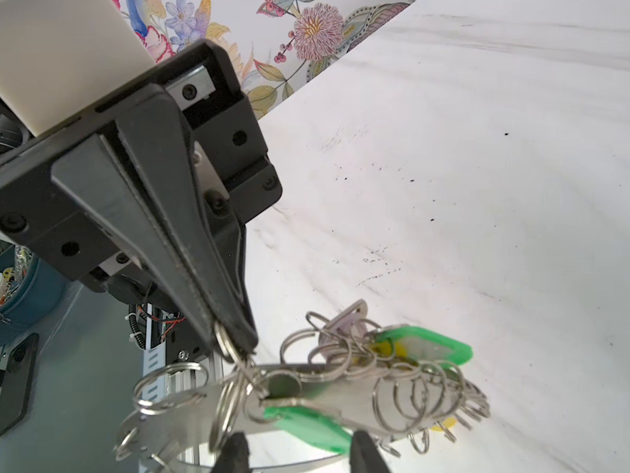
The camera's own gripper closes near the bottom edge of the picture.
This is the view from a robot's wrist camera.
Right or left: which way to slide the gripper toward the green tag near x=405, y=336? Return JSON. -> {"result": "right"}
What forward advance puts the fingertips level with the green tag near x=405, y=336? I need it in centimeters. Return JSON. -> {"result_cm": 5.1}
